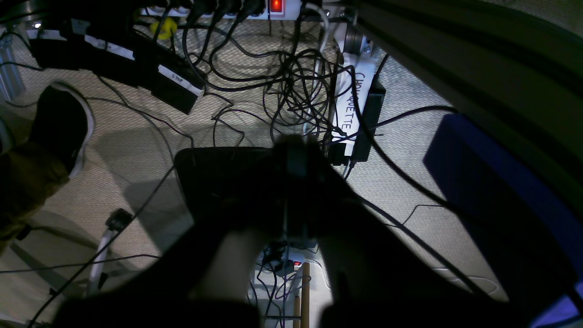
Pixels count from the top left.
Measured from the camera, the closer of the spot at [417, 129] and the floor label at [350, 105] is the floor label at [350, 105].
As for the spot at [30, 254] and the spot at [107, 93], the farther away is the spot at [30, 254].
The camera's distance to the spot at [325, 132] comes out to 26 inches.
The spot at [423, 202] appears at a camera distance of 35 inches.
Of the spot at [468, 204] and the spot at [327, 42], the one sitting further away is the spot at [327, 42].
